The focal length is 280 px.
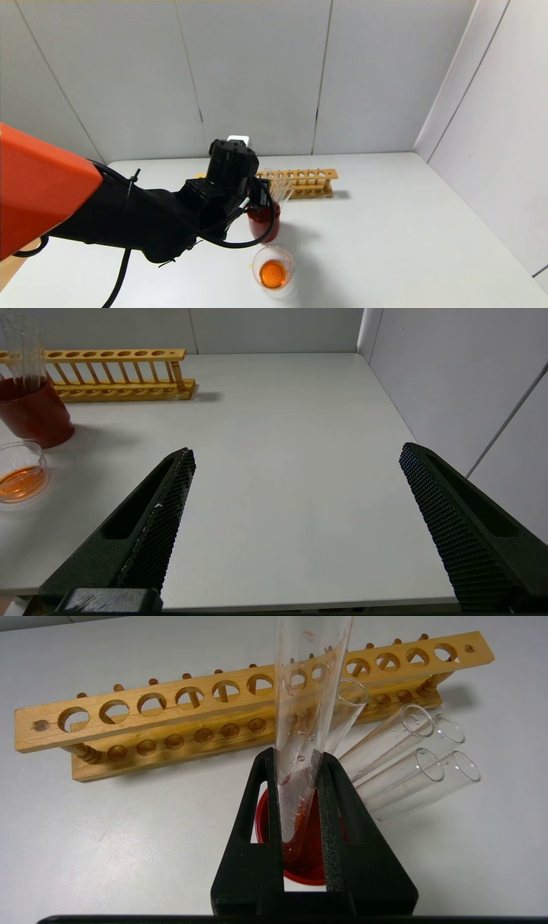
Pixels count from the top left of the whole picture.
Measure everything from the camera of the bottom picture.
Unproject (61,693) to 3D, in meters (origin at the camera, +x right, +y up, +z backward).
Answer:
(-0.249, 0.089, -0.323)

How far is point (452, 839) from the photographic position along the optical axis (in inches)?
11.47

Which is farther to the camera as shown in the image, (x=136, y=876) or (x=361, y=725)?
(x=361, y=725)

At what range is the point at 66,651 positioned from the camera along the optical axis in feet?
1.125

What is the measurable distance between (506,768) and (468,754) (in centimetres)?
4.5

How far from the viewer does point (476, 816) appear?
0.988 feet

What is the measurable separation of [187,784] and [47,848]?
144mm

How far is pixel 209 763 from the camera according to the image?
1.000ft

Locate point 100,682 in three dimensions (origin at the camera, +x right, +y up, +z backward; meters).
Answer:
(-0.205, 0.103, -0.331)

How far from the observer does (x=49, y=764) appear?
29.3 cm

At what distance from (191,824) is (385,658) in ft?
0.824

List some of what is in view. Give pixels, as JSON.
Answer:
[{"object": "clear test tube", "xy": [306, 701]}]

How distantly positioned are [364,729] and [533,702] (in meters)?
0.235

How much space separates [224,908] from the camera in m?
0.067

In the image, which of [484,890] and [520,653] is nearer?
[484,890]

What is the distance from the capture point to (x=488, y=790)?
312mm

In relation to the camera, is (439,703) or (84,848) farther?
(439,703)

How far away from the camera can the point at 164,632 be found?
36.1 cm
